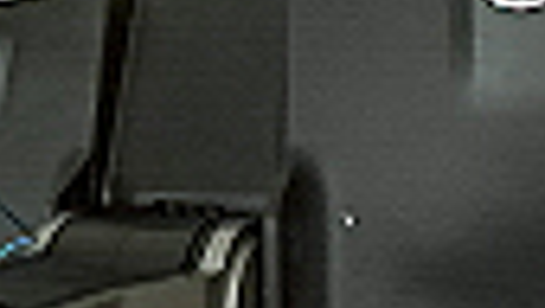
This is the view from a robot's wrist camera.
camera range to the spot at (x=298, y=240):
448 millimeters
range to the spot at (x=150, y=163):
545 millimeters
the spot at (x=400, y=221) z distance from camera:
434 millimeters
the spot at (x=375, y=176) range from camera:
442 millimeters
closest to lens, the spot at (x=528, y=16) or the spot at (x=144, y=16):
the spot at (x=528, y=16)
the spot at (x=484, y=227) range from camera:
422 millimeters
